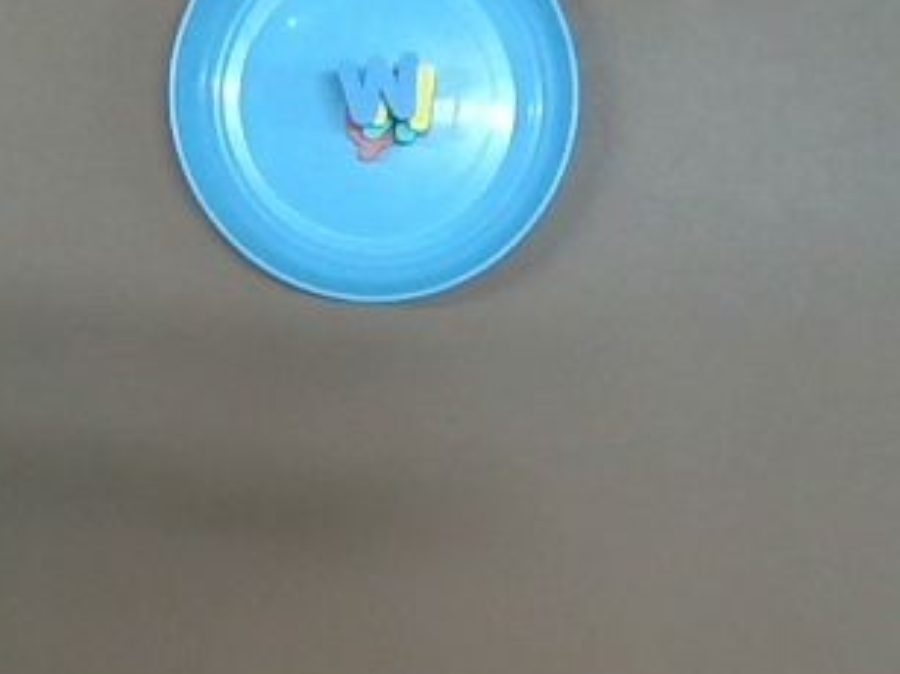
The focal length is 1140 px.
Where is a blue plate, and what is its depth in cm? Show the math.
Pixel: (370, 54)
Opposite edges: (171, 93), (576, 93)
Span in pixels = 576 - 171 = 405 px
Physical span: about 19.6 cm
Distance = focal length * physical span / span in pixels = 1140 * 19.6 / 405 = 55.2 cm
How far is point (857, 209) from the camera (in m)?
0.562
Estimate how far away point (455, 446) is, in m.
0.588
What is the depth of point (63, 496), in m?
0.603
